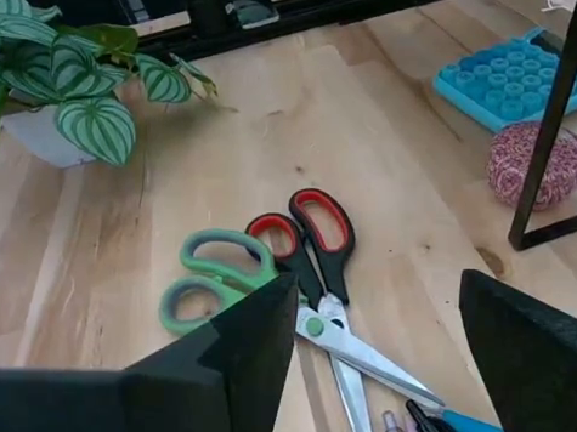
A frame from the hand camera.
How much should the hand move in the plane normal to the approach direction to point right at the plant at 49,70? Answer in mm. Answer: 247 millimeters left and 58 millimeters up
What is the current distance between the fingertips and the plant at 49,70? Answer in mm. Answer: 350 millimeters
